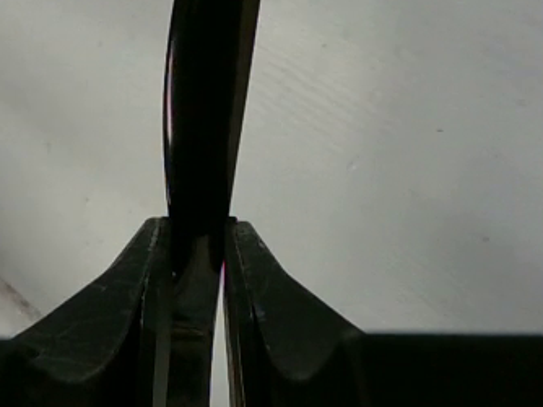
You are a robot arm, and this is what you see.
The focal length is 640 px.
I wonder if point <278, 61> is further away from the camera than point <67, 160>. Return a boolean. False
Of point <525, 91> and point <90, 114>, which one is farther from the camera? point <90, 114>
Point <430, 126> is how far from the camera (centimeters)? 23.4
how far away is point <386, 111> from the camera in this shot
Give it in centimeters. 23.9
